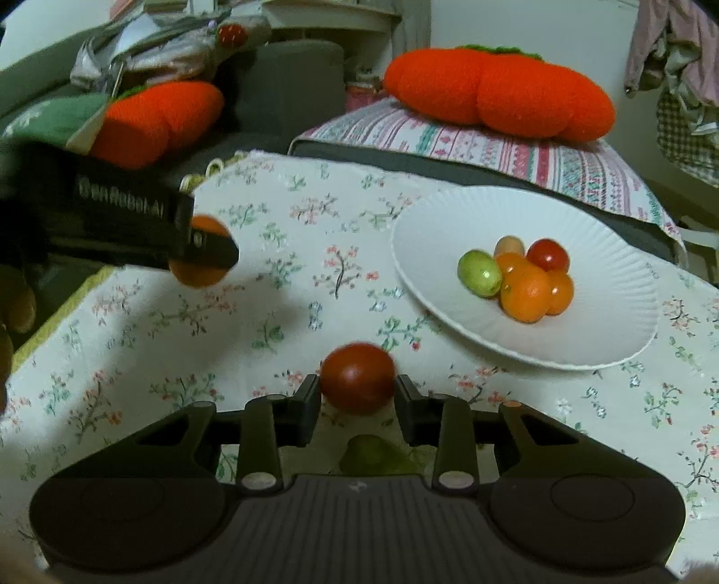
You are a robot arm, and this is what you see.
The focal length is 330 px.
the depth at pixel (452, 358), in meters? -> ~0.198 meters
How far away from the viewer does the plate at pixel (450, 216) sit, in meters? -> ~0.273 meters
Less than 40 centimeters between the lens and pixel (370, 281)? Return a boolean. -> true
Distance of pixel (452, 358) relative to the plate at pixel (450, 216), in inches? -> ~5.3 inches
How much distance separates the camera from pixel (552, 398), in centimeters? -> ~17.3 centimeters
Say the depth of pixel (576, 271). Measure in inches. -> ~9.3 inches
